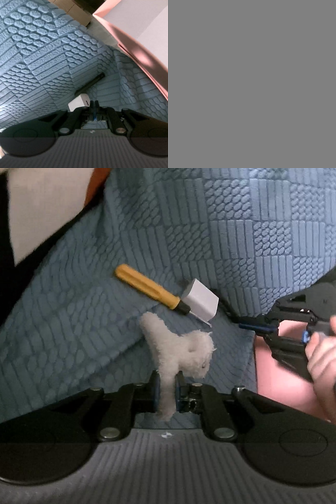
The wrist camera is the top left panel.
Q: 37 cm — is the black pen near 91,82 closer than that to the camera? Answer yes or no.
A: yes
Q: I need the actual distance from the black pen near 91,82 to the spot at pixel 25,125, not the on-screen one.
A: 21.9 cm
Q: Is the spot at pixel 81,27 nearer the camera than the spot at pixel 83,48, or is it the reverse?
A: the spot at pixel 81,27
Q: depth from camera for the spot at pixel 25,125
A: 5.8 cm
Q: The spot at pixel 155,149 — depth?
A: 3.2 cm
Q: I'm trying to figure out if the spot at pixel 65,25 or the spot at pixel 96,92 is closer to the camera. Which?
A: the spot at pixel 65,25
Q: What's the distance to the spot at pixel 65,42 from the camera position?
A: 14.6 cm
